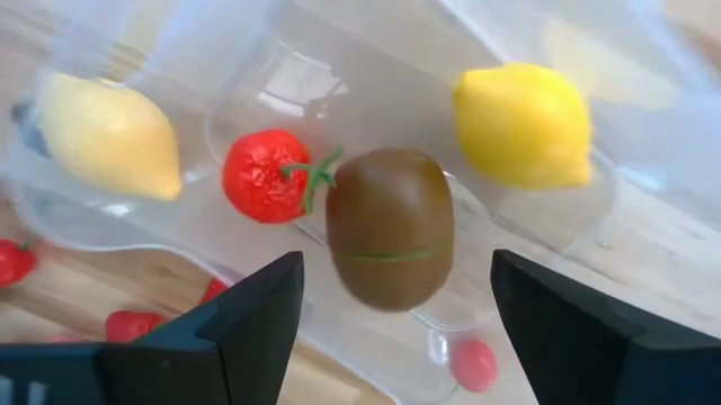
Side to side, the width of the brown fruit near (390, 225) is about 48 mm.
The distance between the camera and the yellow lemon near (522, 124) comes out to 123 mm.
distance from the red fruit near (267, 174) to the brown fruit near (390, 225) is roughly 52 mm
